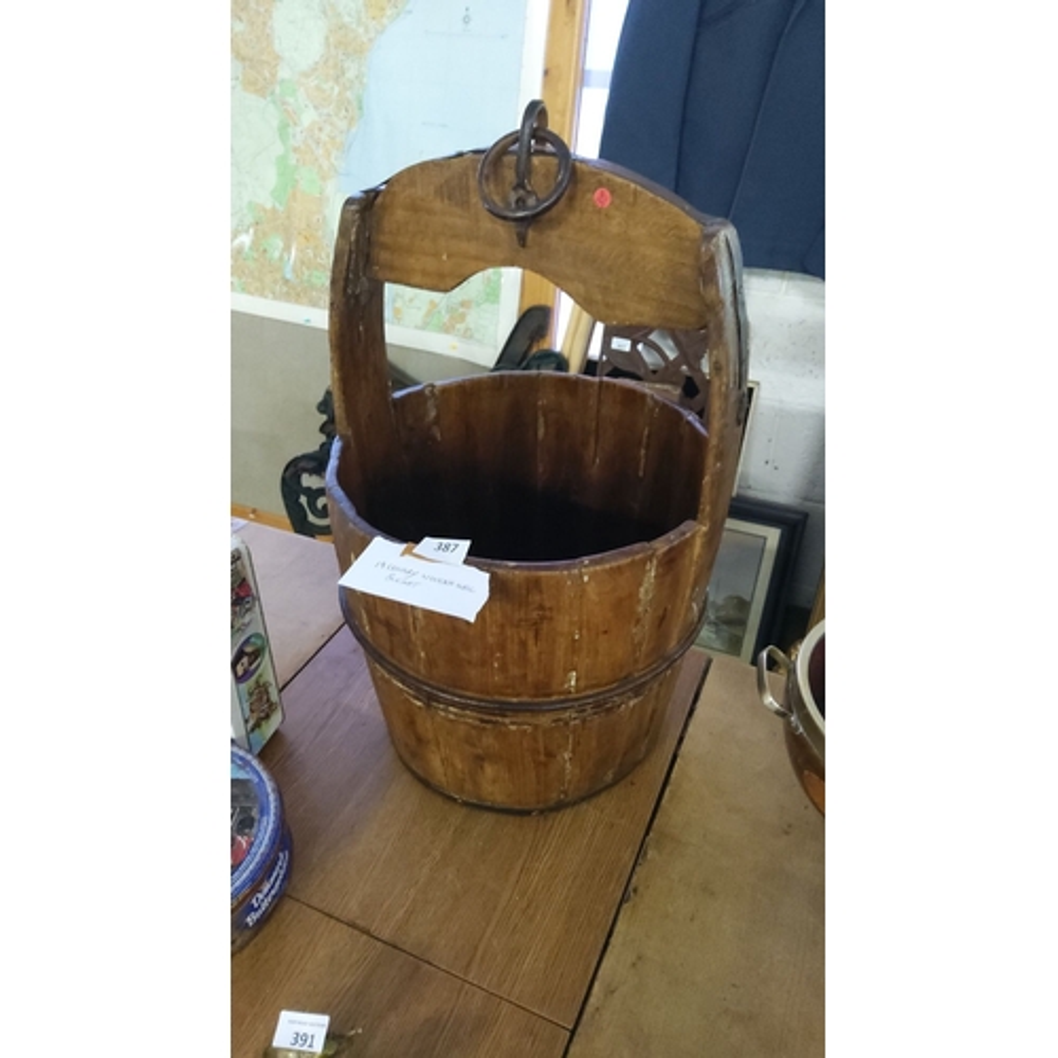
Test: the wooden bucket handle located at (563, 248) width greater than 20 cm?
yes
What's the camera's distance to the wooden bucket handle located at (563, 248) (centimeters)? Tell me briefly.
I'd estimate 86.6 cm.
